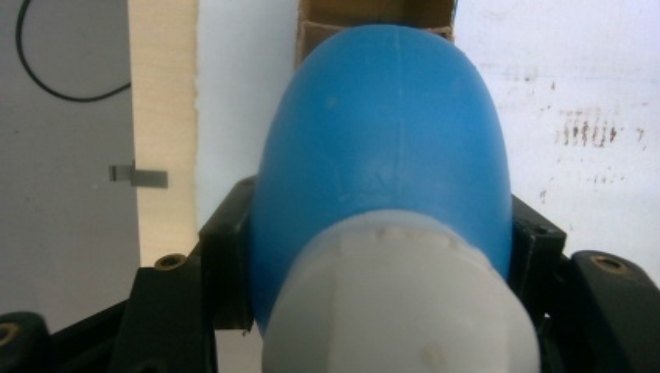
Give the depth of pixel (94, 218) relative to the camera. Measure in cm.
112.2 centimeters.
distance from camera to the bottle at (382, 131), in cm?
Its depth is about 7.2 centimeters.
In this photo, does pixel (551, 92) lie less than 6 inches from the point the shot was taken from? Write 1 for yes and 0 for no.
0
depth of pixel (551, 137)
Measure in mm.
The camera is 393 millimeters from pixel (551, 137).
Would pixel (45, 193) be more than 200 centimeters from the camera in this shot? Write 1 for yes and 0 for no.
0
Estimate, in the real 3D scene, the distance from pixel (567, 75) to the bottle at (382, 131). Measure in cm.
Best guess: 41.9 centimeters.
